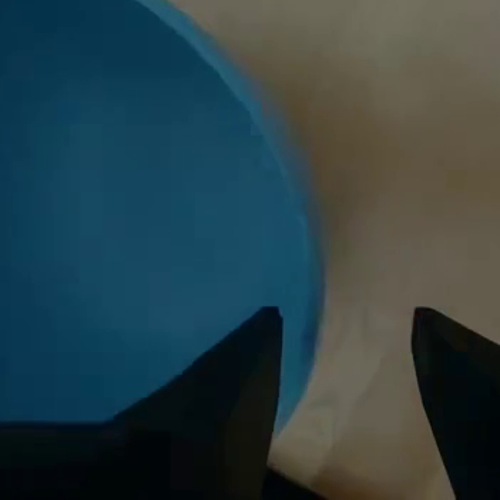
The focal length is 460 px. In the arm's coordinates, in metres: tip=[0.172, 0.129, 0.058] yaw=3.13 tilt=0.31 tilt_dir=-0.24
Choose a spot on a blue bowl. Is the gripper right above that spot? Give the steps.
Blue bowl: at (66, 201)
Where the gripper would land: (393, 252)
Error right in the picture ≈ -0.116 m
Error up in the picture ≈ 0.019 m
Picture right, in the arm's axes = (cos(yaw), sin(yaw)) = (cos(3.13), sin(3.13)) = (-1.000, 0.012)
Picture up, in the arm's axes = (-sin(yaw), cos(yaw)) = (-0.012, -1.000)
Move = error right × picture right + error up × picture up = -0.116 × (-1.000, 0.012) + 0.019 × (-0.012, -1.000) = (0.116, -0.020) m
New position = tip + move = (0.172, 0.129) + (0.116, -0.020) = (0.288, 0.109) m
Length of the move = √(0.116² + (-0.020)²) = 0.118 m
Lined up (within 0.02 m)? 0.118 ≥ 0.02, so no
